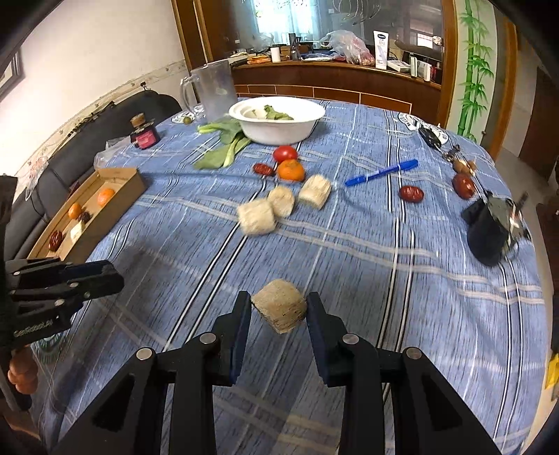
the spot at <273, 268> further than 0.08 meters from cam
(A) Yes
(B) No
(A) Yes
the spot at <184, 193> further than 0.11 meters from cam
(A) No
(B) Yes
(B) Yes
the spot at <269, 353> further than 0.3 meters from cam
(A) No
(B) Yes
(A) No
the spot at <229, 266> further than 0.4 meters from cam
(A) No
(B) Yes
(A) No
the spot at <265, 316> further than 0.06 meters from cam
(A) Yes
(B) No
(A) Yes
